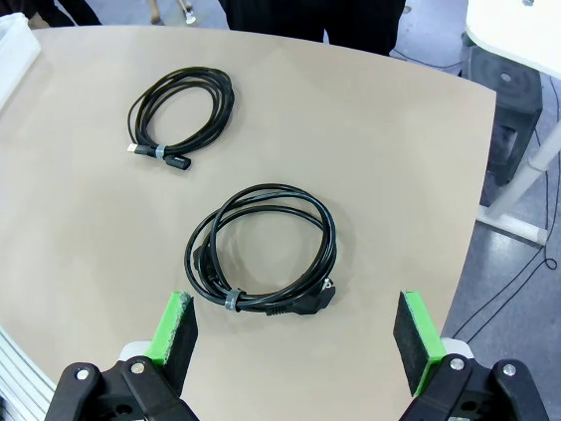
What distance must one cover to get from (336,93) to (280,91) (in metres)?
0.077

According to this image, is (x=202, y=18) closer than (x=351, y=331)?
No

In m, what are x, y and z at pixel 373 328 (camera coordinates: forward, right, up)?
(0.337, 0.093, -0.118)

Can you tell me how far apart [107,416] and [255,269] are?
301 mm

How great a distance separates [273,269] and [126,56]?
48.3 cm

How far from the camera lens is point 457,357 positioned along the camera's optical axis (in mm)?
92

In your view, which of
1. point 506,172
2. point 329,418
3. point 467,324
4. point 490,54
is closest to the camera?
point 329,418

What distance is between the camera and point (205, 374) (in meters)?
0.352

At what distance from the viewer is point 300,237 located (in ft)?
1.270

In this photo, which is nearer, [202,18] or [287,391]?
[287,391]

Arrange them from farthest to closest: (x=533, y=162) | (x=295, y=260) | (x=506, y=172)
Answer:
1. (x=506, y=172)
2. (x=533, y=162)
3. (x=295, y=260)

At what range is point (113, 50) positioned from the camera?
592 millimetres

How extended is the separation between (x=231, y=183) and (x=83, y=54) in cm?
49.8

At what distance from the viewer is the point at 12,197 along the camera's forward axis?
1.698 feet

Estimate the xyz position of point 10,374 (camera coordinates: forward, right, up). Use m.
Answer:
(0.557, -0.590, -0.353)

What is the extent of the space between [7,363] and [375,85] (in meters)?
0.891

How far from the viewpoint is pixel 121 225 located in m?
0.441

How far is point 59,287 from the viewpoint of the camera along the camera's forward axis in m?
0.429

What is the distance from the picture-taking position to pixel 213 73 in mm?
481

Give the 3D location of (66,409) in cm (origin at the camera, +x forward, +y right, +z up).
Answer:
(7.0, -5.6, -5.1)

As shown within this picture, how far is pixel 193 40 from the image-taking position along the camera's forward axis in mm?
545

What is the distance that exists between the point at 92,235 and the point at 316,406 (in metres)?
0.362

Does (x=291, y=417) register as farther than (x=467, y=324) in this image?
No
